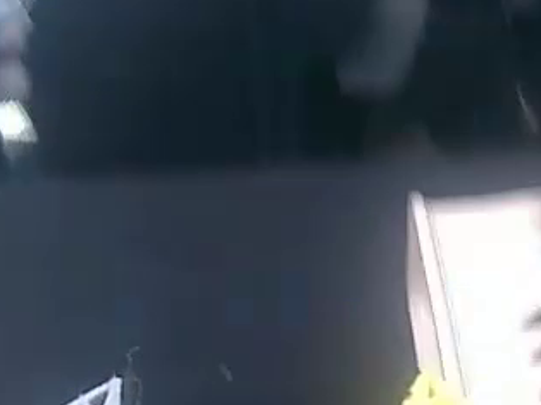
Measured from the camera, the spot at 259,236 is 43.5 cm away.
From the lens, the spot at 266,274 is about 41.0 cm away.
The front-to-back separation from the spot at 254,340 back to the spot at 295,221 is 6.8 cm.
Of the spot at 455,185 and the spot at 331,304, the more remote from the camera is the spot at 455,185.
The camera depth at the spot at 385,128 is 68.4 cm.
A straight line from the spot at 385,128 to the spot at 266,274 would be 30.8 cm long.
